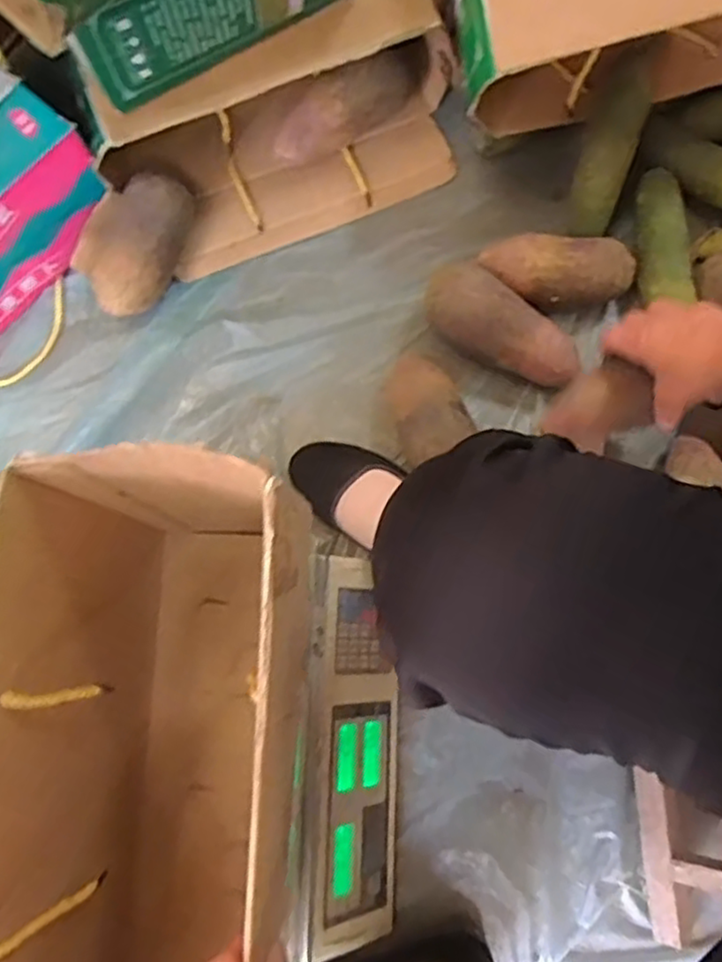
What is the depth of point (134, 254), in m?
0.676
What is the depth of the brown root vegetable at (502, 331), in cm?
68.3
